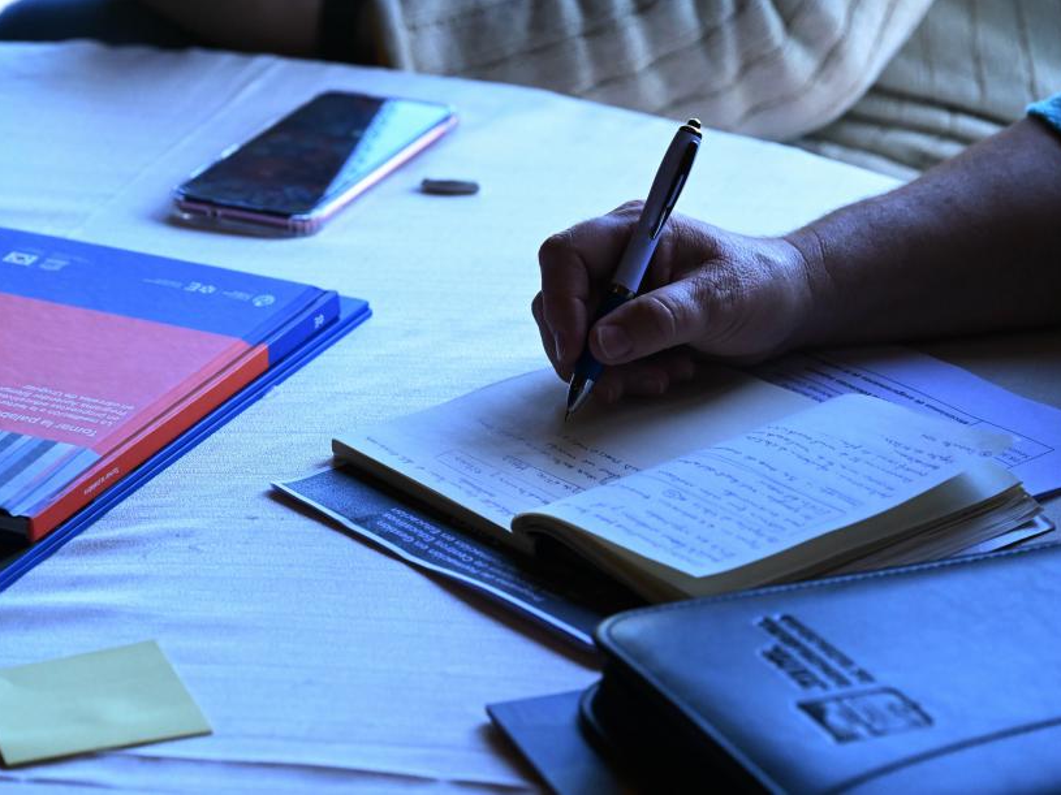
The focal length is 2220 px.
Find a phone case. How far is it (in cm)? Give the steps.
Pixel: (301, 220)
Opposite edges: (181, 220), (457, 121)
Size in pixels = √((457 - 181)² + (220 - 121)²) = 293 px
True size ≈ 13.1 cm
Depth = focal length × true size / size in pixels = 2220 × 13.1 / 293 = 99.3 cm
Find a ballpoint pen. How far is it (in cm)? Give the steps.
Pixel: (638, 249)
Opposite edges: (565, 418), (695, 119)
Size in pixels = √((695 - 565)² + (418 - 119)²) = 326 px
True size ≈ 12.0 cm
Depth = focal length × true size / size in pixels = 2220 × 12.0 / 326 = 81.7 cm
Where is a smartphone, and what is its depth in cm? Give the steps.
Pixel: (311, 163)
Opposite edges: (179, 215), (449, 108)
Size in pixels = √((449 - 179)² + (215 - 108)²) = 290 px
True size ≈ 13.6 cm
Depth = focal length × true size / size in pixels = 2220 × 13.6 / 290 = 104.1 cm
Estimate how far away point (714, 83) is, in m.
1.291
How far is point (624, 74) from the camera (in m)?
1.273
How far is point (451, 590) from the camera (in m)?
0.713
